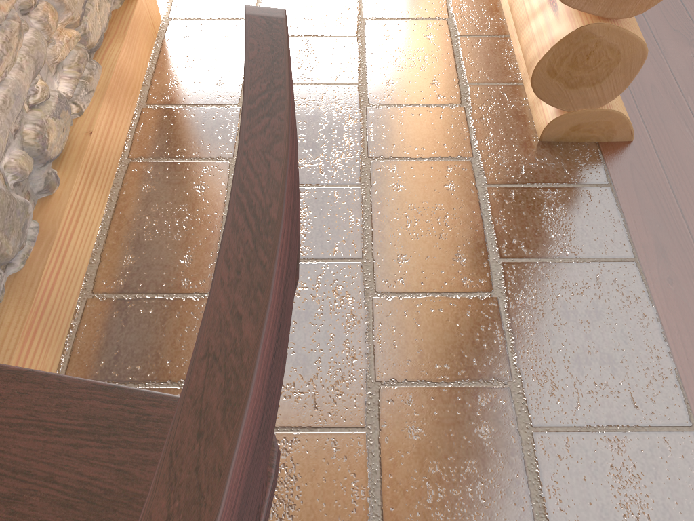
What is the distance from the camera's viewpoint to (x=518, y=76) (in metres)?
2.30

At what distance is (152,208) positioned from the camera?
1918 mm

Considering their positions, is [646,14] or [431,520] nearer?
[431,520]

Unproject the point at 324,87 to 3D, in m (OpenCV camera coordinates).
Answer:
(-0.09, -0.65, 2.26)

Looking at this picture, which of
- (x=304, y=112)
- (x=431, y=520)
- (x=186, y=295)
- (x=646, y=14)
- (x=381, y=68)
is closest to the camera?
(x=431, y=520)

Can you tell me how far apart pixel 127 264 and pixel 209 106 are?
72 cm

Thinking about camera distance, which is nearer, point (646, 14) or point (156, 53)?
point (156, 53)

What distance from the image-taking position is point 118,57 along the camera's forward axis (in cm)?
204

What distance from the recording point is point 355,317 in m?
1.69

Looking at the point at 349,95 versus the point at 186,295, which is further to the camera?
the point at 349,95

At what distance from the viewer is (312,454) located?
1.47 metres

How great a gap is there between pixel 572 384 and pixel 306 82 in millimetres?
1435

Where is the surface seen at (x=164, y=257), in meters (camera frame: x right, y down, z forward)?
(-0.55, -0.01, 1.81)

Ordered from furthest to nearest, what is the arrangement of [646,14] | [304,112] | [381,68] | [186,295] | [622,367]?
[646,14]
[381,68]
[304,112]
[186,295]
[622,367]

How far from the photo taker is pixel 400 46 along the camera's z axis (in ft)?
7.91

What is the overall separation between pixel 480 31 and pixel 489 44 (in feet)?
0.29

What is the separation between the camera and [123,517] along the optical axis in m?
0.58

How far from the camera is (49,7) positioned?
1.67 m

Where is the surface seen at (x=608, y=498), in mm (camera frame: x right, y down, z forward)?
(613, 556, 1407)

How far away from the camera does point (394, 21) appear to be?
8.24 ft

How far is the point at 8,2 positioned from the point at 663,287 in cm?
190

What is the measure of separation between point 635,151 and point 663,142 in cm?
12

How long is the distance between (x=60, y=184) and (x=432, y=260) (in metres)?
1.09
